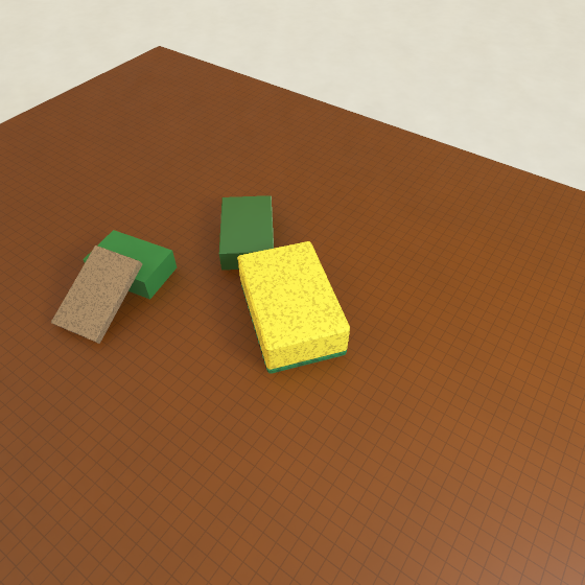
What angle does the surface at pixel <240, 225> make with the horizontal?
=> About 0 deg
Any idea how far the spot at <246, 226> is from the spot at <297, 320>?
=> About 146 mm
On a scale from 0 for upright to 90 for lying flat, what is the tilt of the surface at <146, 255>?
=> About 90 deg
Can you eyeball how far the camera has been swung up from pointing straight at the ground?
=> About 41 deg
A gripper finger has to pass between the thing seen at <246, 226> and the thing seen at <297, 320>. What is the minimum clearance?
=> About 8 mm
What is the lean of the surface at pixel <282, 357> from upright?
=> About 0 deg
